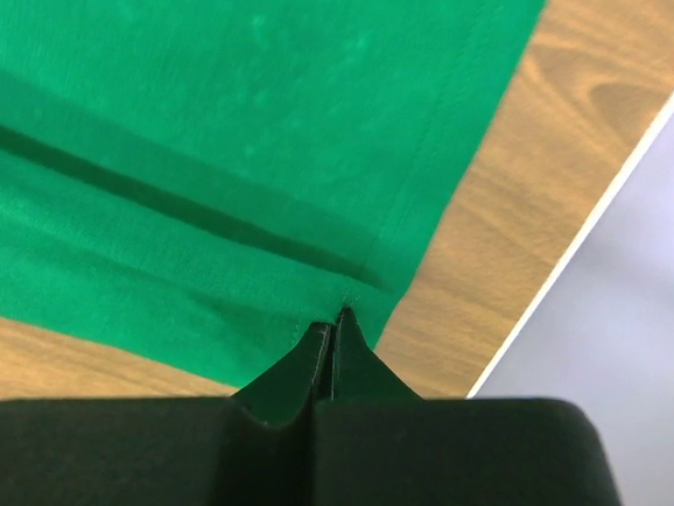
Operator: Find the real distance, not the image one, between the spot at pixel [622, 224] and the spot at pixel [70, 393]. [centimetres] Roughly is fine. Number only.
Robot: 23
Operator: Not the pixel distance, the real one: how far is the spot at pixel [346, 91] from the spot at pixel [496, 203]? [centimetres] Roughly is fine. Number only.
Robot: 7
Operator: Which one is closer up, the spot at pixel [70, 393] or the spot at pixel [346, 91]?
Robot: spot at pixel [346, 91]
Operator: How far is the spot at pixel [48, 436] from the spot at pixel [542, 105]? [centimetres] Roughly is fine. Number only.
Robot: 17
